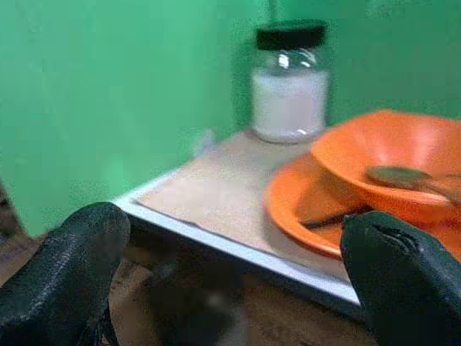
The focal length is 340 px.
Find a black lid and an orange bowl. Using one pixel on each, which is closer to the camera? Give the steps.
Black lid: pixel (307, 34), depth ≈ 43.3 cm
Orange bowl: pixel (434, 145), depth ≈ 36.5 cm
Comparison: 36.5 < 43.3
Answer: orange bowl
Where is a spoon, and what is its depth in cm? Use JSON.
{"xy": [391, 176], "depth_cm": 35.6}
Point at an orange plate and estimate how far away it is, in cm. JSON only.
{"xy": [303, 191], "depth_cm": 36.9}
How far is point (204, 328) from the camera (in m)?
0.818
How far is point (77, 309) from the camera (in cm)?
6.9
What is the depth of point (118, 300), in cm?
49.8
